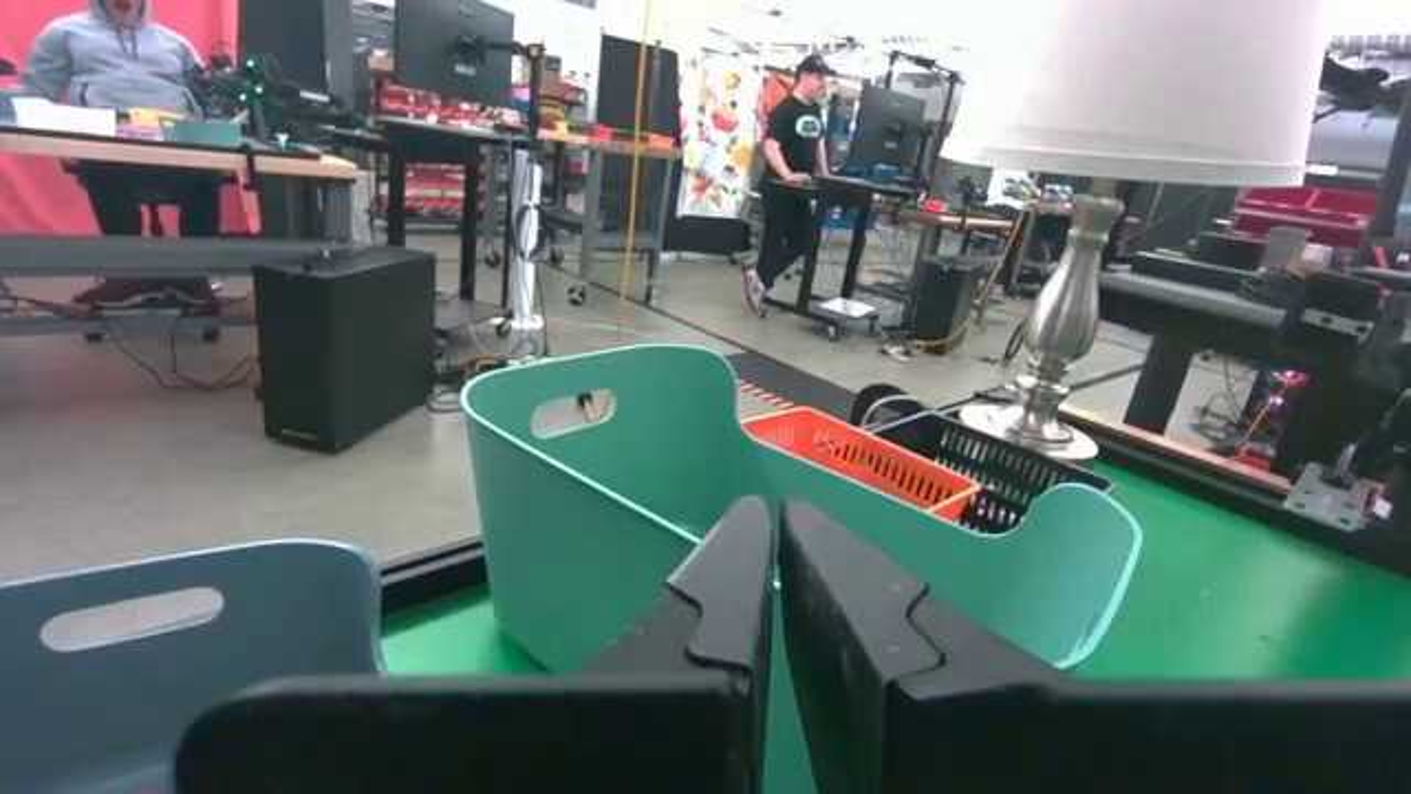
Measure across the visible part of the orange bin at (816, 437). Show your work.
True size ≈ 15.8 cm
Edge pixels: (765, 416), (968, 502)
Size in pixels = √((968 - 765)² + (502 - 416)²) = 220 px
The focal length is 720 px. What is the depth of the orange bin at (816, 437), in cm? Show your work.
Distance from the camera = focal length · true size / size in pixels = 720 · 15.8 / 220 = 51.7 cm
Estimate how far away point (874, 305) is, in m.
4.87
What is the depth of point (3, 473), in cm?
186.3
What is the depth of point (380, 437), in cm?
237.8
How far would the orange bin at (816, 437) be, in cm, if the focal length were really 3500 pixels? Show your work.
Distance from the camera = focal length · true size / size in pixels = 3500 · 15.8 / 220 = 251.4 cm
